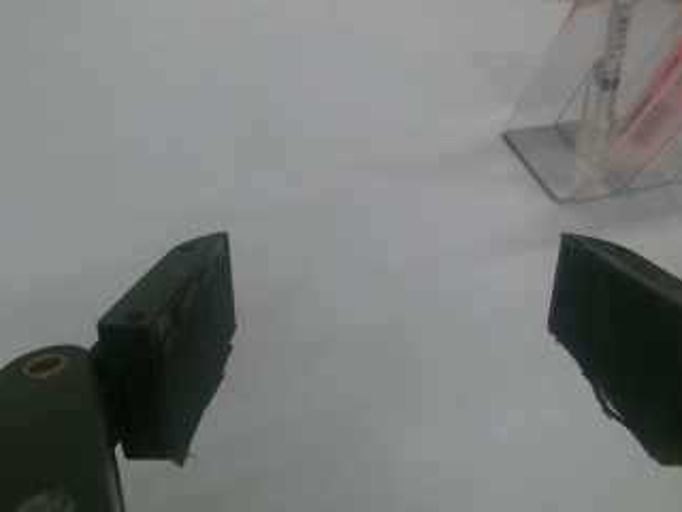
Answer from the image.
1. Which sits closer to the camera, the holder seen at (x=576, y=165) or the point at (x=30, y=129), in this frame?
the point at (x=30, y=129)
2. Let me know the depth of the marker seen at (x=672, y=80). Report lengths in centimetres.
19.1 centimetres
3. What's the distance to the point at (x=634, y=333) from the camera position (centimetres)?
7.8 centimetres
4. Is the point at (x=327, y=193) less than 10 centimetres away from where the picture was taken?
no
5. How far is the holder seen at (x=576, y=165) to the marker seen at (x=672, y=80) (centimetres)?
5.6 centimetres
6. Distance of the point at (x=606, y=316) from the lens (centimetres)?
8.5 centimetres
